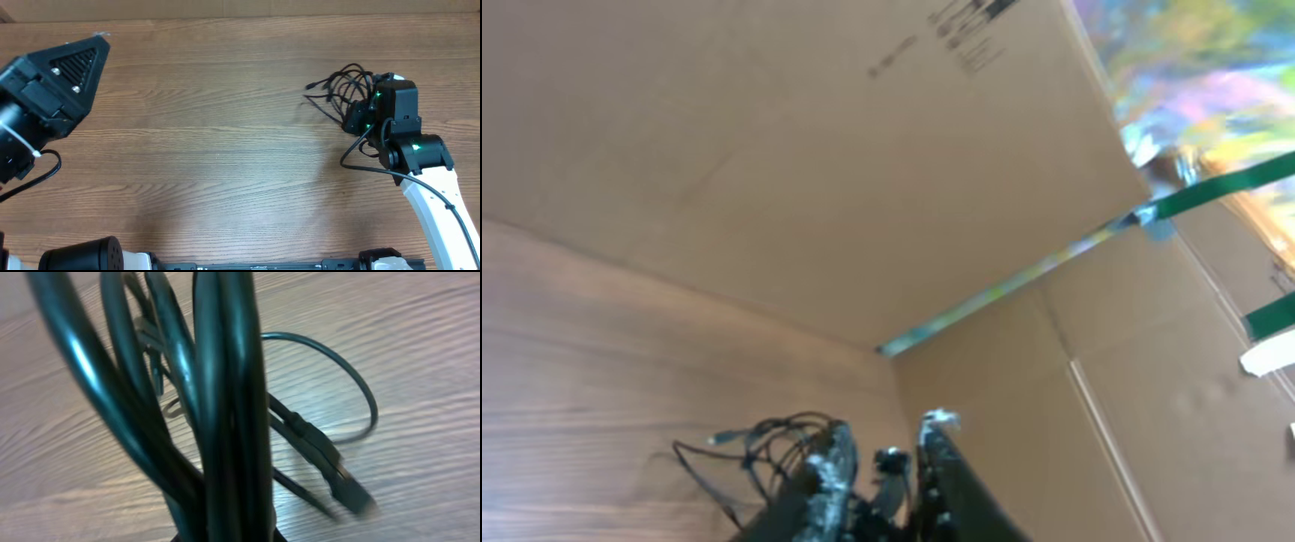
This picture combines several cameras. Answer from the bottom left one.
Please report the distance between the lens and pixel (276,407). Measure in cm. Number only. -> 30.3
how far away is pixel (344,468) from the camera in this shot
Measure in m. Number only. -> 0.268
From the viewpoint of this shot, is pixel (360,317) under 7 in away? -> No
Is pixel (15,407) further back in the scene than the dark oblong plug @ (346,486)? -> Yes
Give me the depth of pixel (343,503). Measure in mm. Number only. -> 260
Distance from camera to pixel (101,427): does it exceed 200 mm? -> Yes
